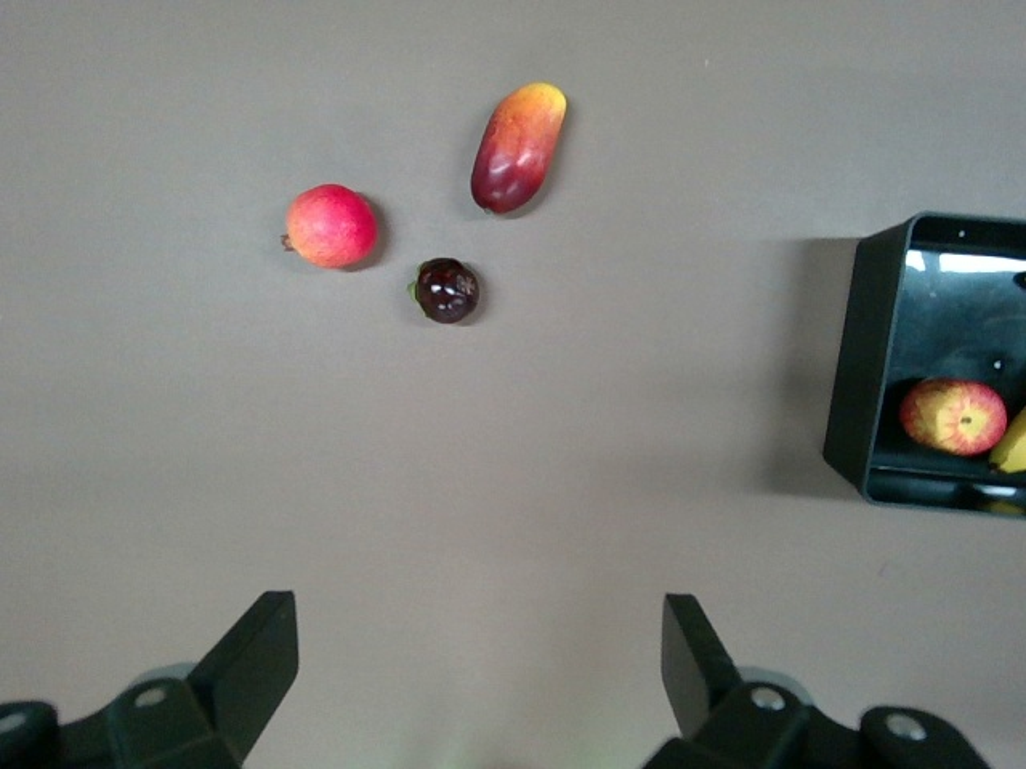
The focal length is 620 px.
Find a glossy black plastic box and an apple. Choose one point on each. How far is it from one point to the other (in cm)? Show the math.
Glossy black plastic box: at (938, 281), depth ≈ 58.7 cm
Apple: at (949, 415), depth ≈ 53.9 cm
Gap across the image ≈ 12.9 cm
Depth gap = 58.7 - 53.9 = 4.8 cm
Distance = √(gap across the image² + depth gap²) = √(12.9² + 4.8²) = 13.8 cm
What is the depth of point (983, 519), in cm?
62.3
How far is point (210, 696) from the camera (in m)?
0.113
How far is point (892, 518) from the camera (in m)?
0.625
